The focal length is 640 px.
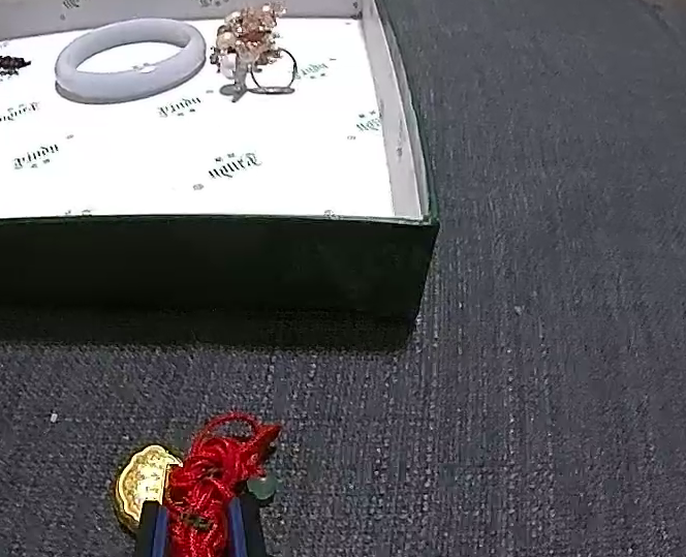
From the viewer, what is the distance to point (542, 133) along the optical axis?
0.826 feet

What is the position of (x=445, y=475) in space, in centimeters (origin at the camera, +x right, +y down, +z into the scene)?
(2.5, 4.4, 13.9)

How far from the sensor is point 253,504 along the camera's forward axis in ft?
0.35

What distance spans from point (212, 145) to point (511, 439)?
5.70 inches

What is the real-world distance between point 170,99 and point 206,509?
0.599 ft

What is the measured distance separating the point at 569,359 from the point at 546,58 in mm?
209

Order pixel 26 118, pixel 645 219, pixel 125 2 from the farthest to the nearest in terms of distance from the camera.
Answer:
pixel 125 2, pixel 26 118, pixel 645 219

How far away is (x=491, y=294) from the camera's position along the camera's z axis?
7.15 inches

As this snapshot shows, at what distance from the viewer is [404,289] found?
15.9 centimetres

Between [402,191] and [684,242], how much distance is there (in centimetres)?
11.2

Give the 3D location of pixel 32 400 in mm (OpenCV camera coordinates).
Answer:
(-78, 30, 144)

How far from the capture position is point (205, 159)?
0.712 feet

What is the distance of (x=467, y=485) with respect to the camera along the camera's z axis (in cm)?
13.8

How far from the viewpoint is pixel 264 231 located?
0.14 meters

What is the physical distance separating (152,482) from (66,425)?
0.106 ft

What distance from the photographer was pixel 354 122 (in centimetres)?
23.8

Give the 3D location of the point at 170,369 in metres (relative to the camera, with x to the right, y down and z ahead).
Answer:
(-0.043, 0.023, 0.155)

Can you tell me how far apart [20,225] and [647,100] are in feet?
0.97

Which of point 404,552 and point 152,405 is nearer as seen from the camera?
point 404,552

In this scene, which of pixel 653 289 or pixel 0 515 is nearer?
pixel 0 515

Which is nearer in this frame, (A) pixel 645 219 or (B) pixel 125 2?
(A) pixel 645 219

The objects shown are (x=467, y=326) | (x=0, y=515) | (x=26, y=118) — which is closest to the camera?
(x=0, y=515)

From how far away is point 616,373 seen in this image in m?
0.17
